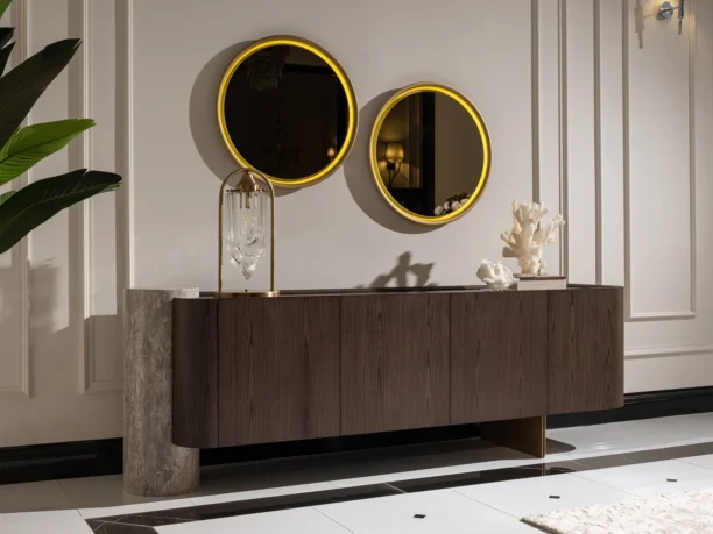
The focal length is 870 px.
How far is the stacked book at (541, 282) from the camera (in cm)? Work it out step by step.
Edge pixels: (516, 282), (567, 282)
Physical span: about 22.5 cm
Span in pixels = 567 - 516 = 51 px
Distance from the camera = focal length * physical span / span in pixels = 870 * 22.5 / 51 = 383.8 cm
